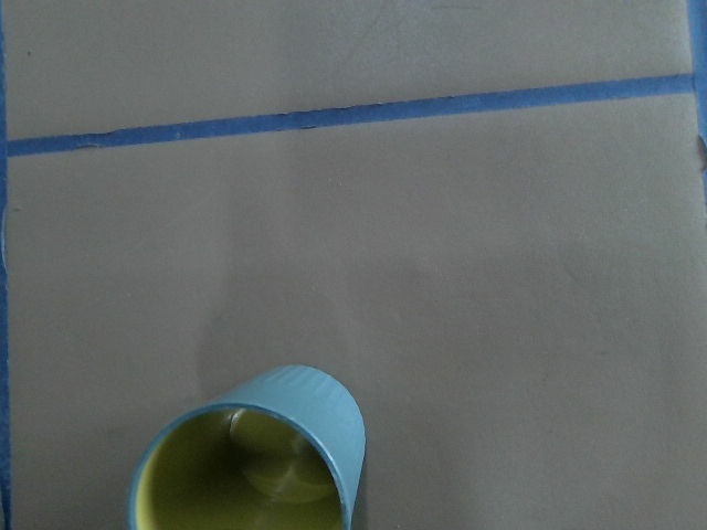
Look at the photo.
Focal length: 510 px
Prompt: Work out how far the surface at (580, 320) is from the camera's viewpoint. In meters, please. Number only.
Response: 0.270

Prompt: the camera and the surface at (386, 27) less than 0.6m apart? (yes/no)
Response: yes

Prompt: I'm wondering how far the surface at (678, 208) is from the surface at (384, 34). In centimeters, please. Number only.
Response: 18.3

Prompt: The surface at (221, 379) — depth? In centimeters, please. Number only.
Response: 28.8

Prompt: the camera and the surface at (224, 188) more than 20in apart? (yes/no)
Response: no

